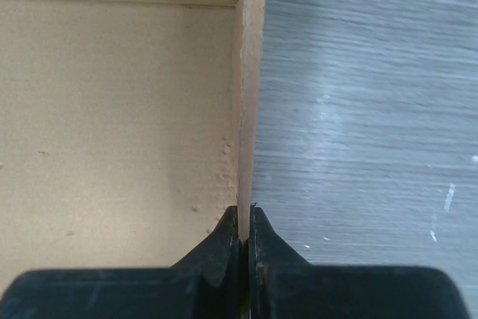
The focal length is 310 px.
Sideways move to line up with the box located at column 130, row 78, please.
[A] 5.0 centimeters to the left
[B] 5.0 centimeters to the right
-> A
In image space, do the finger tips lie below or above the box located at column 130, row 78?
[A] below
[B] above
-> A
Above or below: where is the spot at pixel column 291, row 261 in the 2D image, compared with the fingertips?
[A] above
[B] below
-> B
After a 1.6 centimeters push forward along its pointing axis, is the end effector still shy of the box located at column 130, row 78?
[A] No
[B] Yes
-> B
